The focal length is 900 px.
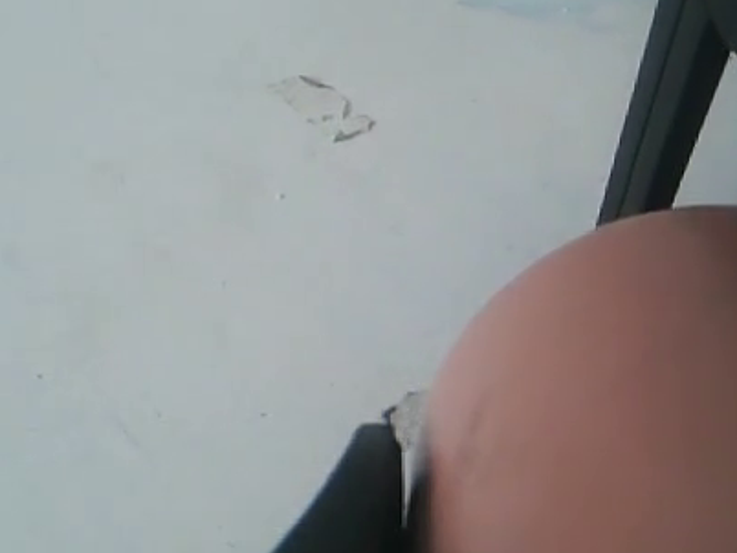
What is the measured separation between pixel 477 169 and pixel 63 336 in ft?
0.586

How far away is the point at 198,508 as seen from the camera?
305 millimetres

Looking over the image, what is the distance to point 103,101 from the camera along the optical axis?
42.0 centimetres

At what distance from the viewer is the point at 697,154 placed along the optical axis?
391 millimetres

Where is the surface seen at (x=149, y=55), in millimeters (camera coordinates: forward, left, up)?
(437, 104, 105)

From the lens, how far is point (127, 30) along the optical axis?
44.9 centimetres

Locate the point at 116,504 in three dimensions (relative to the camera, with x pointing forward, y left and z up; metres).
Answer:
(0.308, 0.082, -0.075)

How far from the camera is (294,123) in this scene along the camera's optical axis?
0.407 m

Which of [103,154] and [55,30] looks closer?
[103,154]

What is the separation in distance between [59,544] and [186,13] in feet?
0.870

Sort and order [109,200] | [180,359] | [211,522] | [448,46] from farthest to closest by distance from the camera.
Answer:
[448,46]
[109,200]
[180,359]
[211,522]

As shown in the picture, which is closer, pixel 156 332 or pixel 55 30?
pixel 156 332

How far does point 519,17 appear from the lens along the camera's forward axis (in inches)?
17.46

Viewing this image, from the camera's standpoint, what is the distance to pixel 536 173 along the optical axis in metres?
0.384

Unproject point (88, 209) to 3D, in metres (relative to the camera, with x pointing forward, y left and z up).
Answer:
(0.383, 0.115, 0.028)

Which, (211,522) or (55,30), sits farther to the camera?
(55,30)

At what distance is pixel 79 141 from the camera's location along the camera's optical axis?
0.406 m

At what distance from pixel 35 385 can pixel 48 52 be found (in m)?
0.183

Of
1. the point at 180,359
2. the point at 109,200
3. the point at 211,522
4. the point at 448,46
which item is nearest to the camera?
the point at 211,522

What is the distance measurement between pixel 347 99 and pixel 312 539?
341mm

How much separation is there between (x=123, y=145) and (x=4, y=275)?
3.02 inches

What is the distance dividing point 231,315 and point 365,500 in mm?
255

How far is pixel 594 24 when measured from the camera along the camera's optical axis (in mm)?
438
